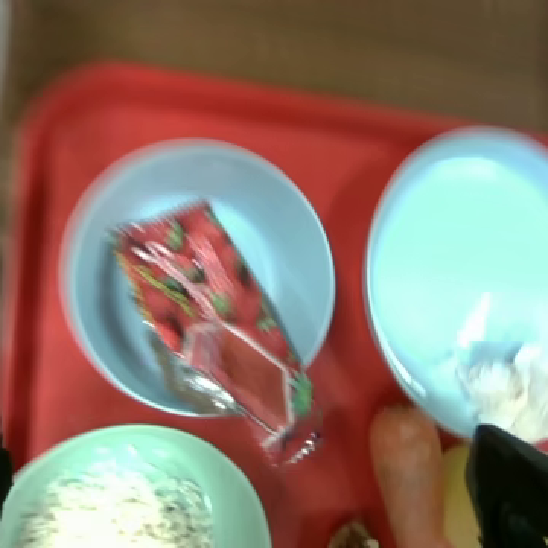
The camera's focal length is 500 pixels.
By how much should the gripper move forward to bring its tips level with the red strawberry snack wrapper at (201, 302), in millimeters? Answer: 136
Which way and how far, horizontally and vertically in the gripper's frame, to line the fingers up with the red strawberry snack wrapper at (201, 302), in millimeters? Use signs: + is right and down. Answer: -17, +43
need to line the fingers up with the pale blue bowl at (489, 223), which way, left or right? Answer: right
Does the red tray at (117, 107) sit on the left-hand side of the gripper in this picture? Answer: yes
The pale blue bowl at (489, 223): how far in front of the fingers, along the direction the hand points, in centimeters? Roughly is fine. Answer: 23
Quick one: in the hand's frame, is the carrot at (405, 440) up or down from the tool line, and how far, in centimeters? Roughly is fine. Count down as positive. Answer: +11
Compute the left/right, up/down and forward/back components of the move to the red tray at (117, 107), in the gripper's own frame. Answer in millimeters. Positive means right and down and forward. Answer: -64, -37, +203
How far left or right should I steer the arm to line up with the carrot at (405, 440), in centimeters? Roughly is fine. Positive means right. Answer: +9
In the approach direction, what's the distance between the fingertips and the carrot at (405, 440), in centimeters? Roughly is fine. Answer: 12
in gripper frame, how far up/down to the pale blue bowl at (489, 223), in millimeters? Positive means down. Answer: +36
